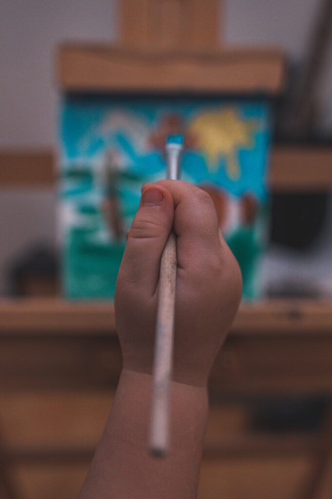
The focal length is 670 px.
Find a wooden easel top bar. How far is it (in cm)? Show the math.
Position in the image: (168, 69)
Edge pixels: (59, 67), (283, 71)
Size in the image = sqrt((283 - 59)**2 + (71 - 67)**2) = 224 px
Real size ~ 31.6 cm
Depth = focal length * real size / size in the image = 670 * 31.6 / 224 = 94.5 cm
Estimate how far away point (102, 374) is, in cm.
93.3
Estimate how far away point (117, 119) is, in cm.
97.8
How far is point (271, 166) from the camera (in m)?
1.025
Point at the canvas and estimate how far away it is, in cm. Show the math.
Position in the image: (139, 159)
Edge pixels: (61, 203), (268, 145)
Size in the image = sqrt((268 - 61)**2 + (203 - 145)**2) = 215 px
Real size ~ 31.4 cm
Depth = focal length * real size / size in the image = 670 * 31.4 / 215 = 97.9 cm
